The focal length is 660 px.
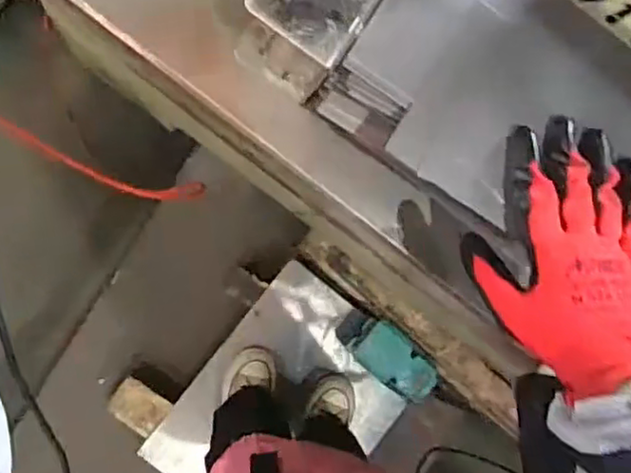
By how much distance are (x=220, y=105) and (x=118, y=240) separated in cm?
114.6

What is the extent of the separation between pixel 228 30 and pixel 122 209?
114.7cm

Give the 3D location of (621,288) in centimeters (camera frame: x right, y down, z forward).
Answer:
(18.9, 3.2, 41.0)

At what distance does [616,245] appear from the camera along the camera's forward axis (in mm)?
423

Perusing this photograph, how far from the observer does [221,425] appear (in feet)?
4.196

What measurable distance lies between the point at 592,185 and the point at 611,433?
153mm

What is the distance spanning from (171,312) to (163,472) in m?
0.322

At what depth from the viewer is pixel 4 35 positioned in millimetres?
1370

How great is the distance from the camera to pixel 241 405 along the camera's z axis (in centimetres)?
128.7

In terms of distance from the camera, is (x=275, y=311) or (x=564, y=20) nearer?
(x=564, y=20)

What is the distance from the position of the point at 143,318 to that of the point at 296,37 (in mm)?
1065

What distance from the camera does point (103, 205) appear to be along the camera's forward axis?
1.579 m

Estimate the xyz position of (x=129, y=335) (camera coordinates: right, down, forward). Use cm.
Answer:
(-39.0, 20.8, 137.3)

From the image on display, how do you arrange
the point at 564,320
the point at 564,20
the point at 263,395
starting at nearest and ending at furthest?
the point at 564,320
the point at 564,20
the point at 263,395

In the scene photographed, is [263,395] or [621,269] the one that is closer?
[621,269]

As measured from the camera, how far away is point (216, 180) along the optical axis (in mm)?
1358

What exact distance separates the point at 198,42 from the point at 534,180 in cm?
28.9

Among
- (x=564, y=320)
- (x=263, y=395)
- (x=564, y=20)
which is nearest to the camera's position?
(x=564, y=320)

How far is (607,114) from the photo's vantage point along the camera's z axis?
474 millimetres

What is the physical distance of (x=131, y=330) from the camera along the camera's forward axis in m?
1.375

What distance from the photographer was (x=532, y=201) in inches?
16.75

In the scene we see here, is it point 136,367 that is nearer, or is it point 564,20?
point 564,20

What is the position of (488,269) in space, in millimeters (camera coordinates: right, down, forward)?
(113, 21, 433)
